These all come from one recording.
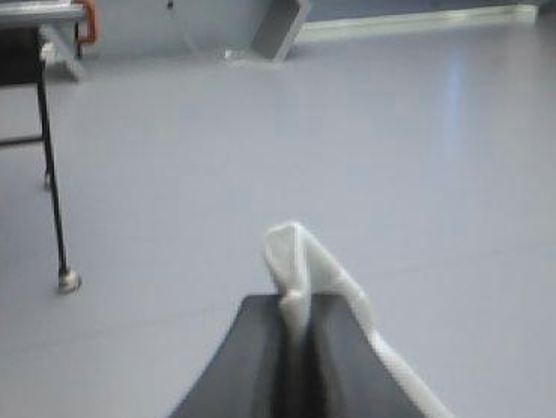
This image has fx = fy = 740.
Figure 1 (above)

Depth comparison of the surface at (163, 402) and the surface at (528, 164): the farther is the surface at (528, 164).
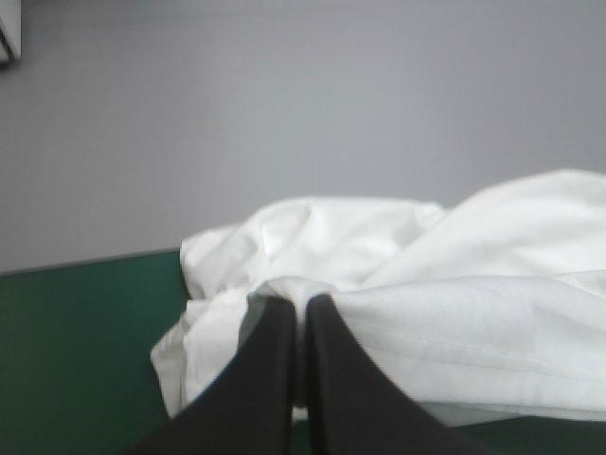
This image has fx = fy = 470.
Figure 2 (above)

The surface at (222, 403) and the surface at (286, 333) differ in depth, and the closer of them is the surface at (222, 403).
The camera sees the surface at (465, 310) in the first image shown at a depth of 204 cm.
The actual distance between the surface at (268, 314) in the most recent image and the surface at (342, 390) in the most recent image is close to 3 cm.
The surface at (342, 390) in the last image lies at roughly 8 cm from the camera.
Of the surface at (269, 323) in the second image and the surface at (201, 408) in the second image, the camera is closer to the surface at (201, 408) in the second image.
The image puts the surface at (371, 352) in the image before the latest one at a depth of 10 cm.
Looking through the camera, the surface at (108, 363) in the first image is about 192 cm away.
